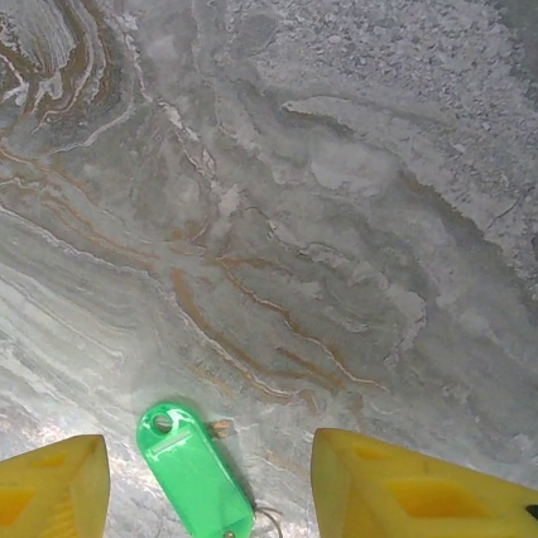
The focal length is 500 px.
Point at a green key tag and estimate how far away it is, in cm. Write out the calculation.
Position in the image: (212, 508)
Endpoints: (165, 494), (223, 460)
Size in pixels = sqrt((223 - 165)**2 + (494 - 460)**2) = 67 px
Actual size ~ 2.1 cm
Distance = focal length * actual size / size in pixels = 500 * 2.1 / 67 = 15.7 cm
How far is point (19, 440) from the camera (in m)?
0.162
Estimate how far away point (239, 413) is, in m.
0.151
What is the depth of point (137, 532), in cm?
15.7
